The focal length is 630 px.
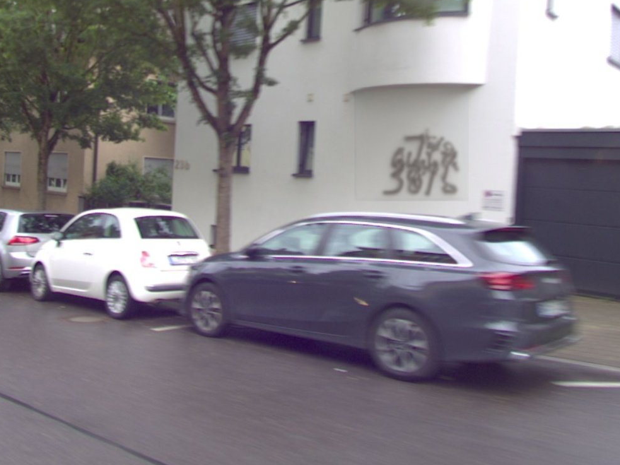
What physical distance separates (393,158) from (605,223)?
4259 mm

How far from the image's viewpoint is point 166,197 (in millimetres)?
20744

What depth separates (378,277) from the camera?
575 cm

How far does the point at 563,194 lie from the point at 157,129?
1271cm

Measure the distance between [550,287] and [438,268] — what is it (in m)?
0.92

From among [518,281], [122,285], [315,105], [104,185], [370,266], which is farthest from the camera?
[104,185]

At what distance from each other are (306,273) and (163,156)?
746 inches

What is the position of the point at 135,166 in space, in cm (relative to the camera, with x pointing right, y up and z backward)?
(-579, 213, -2045)

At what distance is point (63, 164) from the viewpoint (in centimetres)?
2318

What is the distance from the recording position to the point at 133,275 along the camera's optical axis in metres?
8.13

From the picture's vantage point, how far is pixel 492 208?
37.4 feet

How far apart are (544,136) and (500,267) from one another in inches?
252

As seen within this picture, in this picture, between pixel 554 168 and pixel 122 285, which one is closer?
pixel 122 285

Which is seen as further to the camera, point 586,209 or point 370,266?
point 586,209

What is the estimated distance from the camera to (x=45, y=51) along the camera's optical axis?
42.4ft

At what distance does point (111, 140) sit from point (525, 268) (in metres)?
16.2

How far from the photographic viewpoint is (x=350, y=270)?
19.5 feet

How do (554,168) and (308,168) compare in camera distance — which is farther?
(308,168)

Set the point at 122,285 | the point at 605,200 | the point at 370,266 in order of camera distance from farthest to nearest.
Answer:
the point at 605,200 → the point at 122,285 → the point at 370,266

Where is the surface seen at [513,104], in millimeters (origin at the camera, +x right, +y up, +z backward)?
(3546, 2183, -11085)

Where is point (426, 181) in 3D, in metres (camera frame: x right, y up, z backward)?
(2.26, 0.99, -12.43)

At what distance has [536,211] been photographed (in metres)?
11.2

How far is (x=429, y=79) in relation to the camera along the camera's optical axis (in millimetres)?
11591
